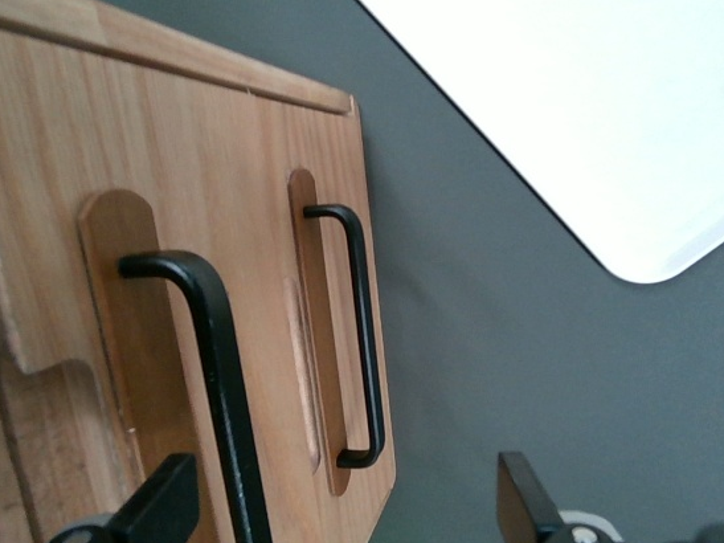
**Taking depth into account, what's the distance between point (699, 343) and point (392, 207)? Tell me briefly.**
Roughly 253 mm in a straight line.

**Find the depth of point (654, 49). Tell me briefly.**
Estimated at 337 mm.

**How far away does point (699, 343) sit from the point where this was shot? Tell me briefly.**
363 mm, roughly.

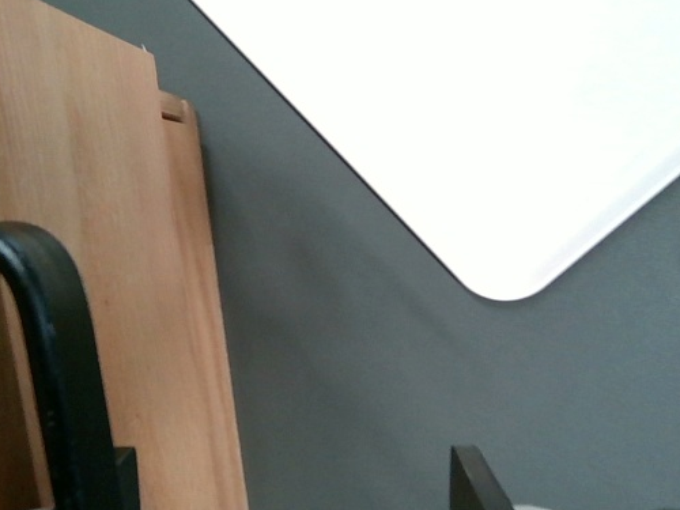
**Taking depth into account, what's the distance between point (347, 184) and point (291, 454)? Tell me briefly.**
Roughly 210 mm in a straight line.

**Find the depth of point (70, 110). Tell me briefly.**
Estimated at 185 mm.

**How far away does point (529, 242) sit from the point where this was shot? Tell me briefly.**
337 mm, roughly.

